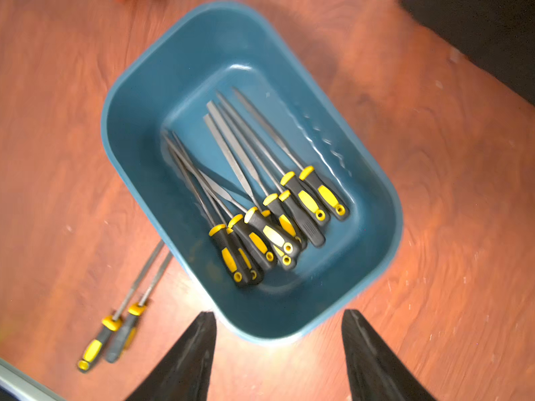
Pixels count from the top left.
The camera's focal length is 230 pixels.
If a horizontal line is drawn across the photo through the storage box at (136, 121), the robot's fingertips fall below it.
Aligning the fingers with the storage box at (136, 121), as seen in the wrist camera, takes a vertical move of 0.052 meters up.
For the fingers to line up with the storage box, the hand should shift 0.148 meters left.
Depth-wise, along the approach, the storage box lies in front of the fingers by 0.167 meters.
